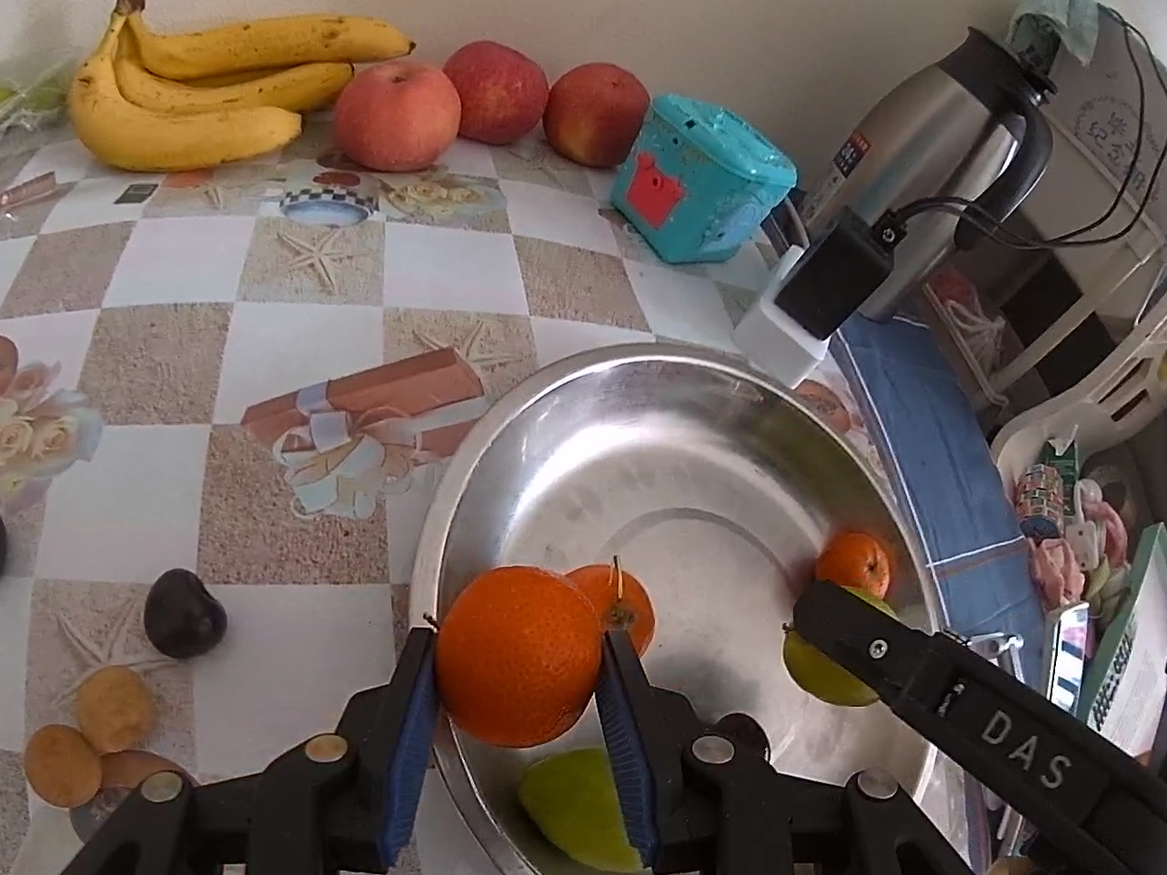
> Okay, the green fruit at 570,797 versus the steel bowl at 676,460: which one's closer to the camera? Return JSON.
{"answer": "green fruit"}
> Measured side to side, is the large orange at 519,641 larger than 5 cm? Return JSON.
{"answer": false}
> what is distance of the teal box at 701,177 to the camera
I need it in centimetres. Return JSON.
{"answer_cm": 25.3}
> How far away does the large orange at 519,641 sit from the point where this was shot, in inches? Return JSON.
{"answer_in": 4.1}
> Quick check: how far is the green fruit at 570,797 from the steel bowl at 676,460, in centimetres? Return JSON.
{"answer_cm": 14.9}
